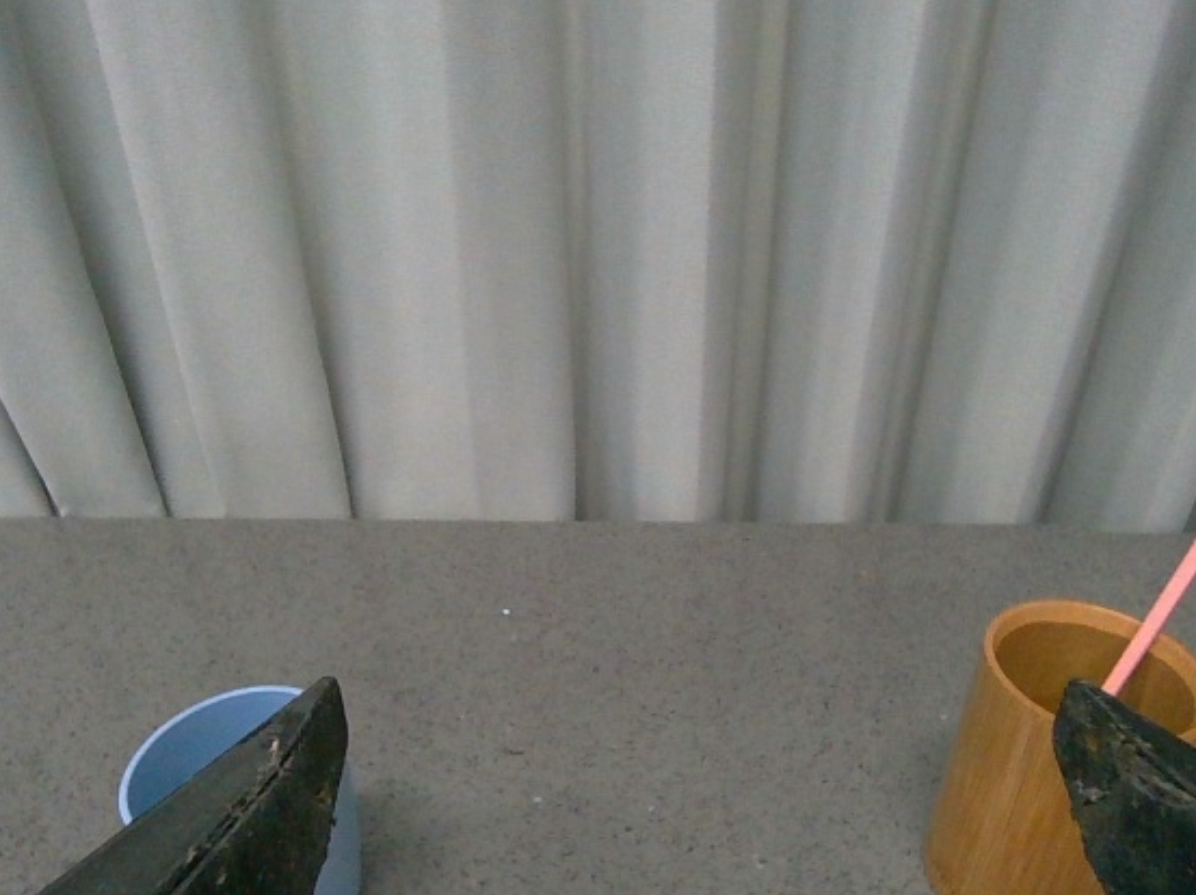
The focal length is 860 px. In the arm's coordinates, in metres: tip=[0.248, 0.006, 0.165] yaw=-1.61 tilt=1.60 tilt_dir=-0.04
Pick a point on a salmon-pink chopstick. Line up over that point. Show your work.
Salmon-pink chopstick: at (1190, 563)
Where the gripper would land: below the picture
Error right in the picture ~ 0.211 m
Error up in the picture ~ 0.206 m
Picture right, in the arm's axes = (cos(yaw), sin(yaw)) = (cos(-1.61), sin(-1.61)) = (-0.039, -0.999)
Picture up, in the arm's axes = (-sin(yaw), cos(yaw)) = (0.999, -0.039)
Move = error right * picture right + error up * picture up = 0.211 * (-0.039, -0.999) + 0.206 * (0.999, -0.039) = (0.198, -0.219) m
Goal = tip + move = (0.248, 0.006) + (0.198, -0.219) = (0.446, -0.213) m
Distance to move = sqrt(0.198**2 + (-0.219)**2) = 0.295 m
Lined up before the move (within 0.02 m)? 0.295 >= 0.02, so no
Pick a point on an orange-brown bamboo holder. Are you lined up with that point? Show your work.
Orange-brown bamboo holder: at (1008, 865)
Where the gripper would land: below the picture
Error right in the picture ~ 0.143 m
Error up in the picture ~ 0.159 m
Picture right, in the arm's axes = (cos(yaw), sin(yaw)) = (cos(-1.61), sin(-1.61)) = (-0.039, -0.999)
Picture up, in the arm's axes = (-sin(yaw), cos(yaw)) = (0.999, -0.039)
Move = error right * picture right + error up * picture up = 0.143 * (-0.039, -0.999) + 0.159 * (0.999, -0.039) = (0.153, -0.149) m
Goal = tip + move = (0.248, 0.006) + (0.153, -0.149) = (0.401, -0.143) m
Distance to move = sqrt(0.153**2 + (-0.149)**2) = 0.214 m
Lined up (within 0.02 m)? 0.214 >= 0.02, so no
